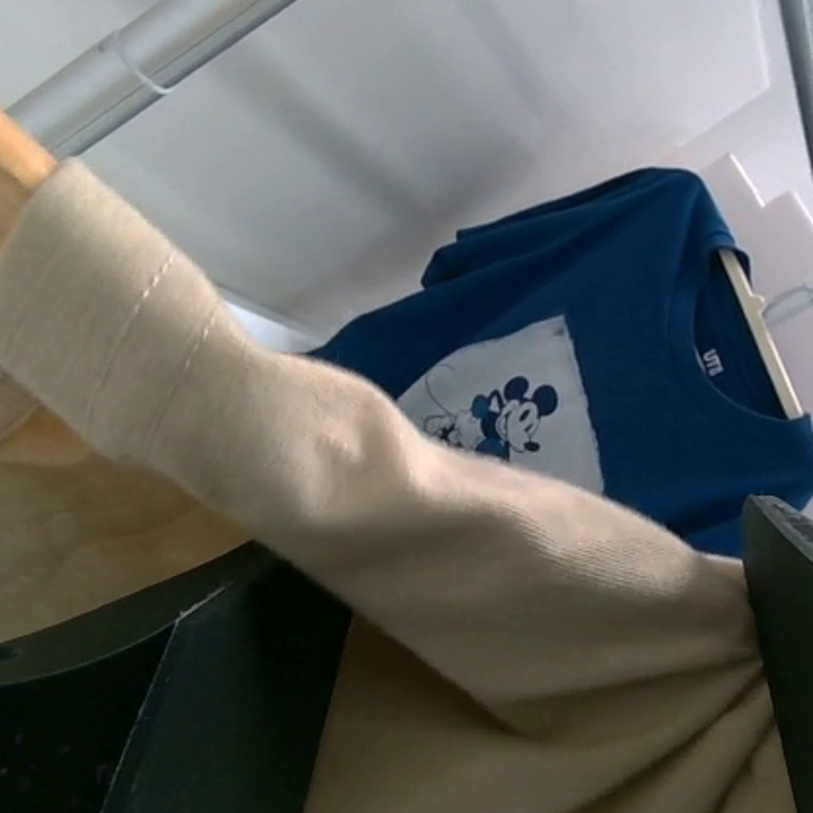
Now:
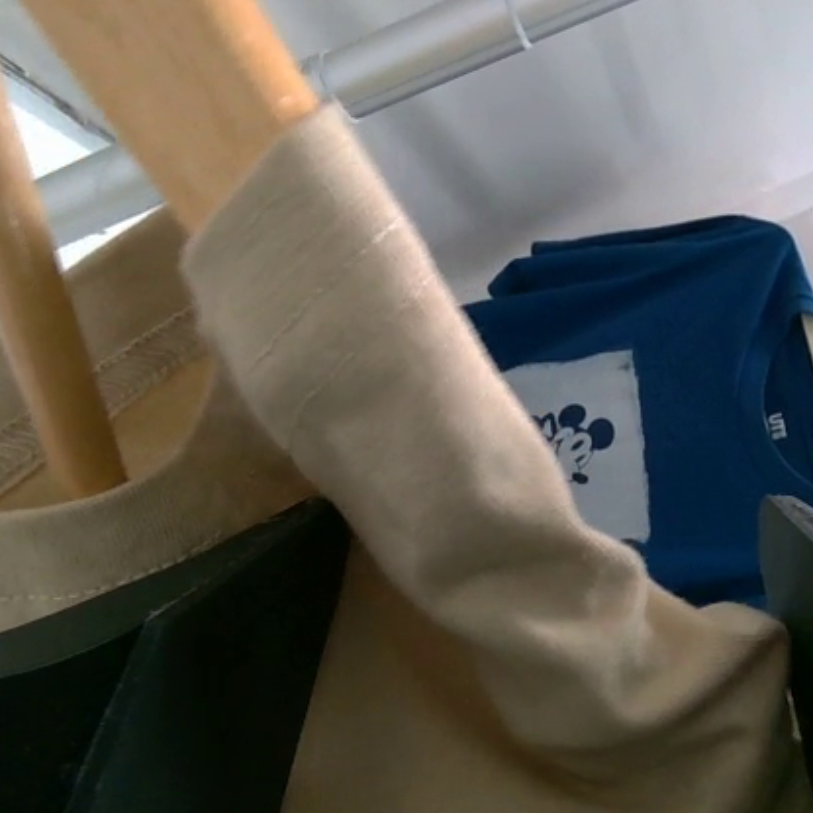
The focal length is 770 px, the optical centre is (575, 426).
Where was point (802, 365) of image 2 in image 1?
[727, 299]
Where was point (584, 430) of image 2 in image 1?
[529, 399]
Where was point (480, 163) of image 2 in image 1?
[387, 158]
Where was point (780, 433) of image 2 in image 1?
[716, 369]
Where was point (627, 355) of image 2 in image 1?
[560, 321]
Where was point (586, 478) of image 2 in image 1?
[538, 445]
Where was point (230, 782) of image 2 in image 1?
on the gripper
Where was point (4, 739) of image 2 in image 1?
on the gripper
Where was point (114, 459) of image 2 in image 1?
out of view
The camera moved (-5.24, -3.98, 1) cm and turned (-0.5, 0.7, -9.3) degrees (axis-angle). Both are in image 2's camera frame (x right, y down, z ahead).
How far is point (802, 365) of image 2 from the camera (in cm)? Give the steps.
Same point in image 1: (727, 299)
Lens distortion: small
With the camera's turn undone = (727, 299) rotated by (0.5, -0.7, 9.3) degrees = (737, 318)
Parallax in x = 737 - 802 = -65 px
Pixels from centre = 737 - 575 = 162 px
Depth = (focal length * move right - pixels from centre * move ahead) / parallax = (770 * (-5.24) - 162 * 1) / (-65) = (-4034.8 - 162) / (-65) = -4196.8 / (-65) = 64.6 cm
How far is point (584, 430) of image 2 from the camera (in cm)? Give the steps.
Same point in image 1: (529, 399)
Lens distortion: small
With the camera's turn undone = (529, 399) rotated by (0.5, -0.7, 9.3) degrees = (525, 384)
Parallax in x = 525 - 584 = -59 px
Pixels from centre = 525 - 575 = -50 px
Depth = (focal length * move right - pixels from centre * move ahead) / parallax = (770 * (-5.24) - (-50) * 1) / (-59) = (-4034.8 - (-50)) / (-59) = -3984.8 / (-59) = 67.5 cm
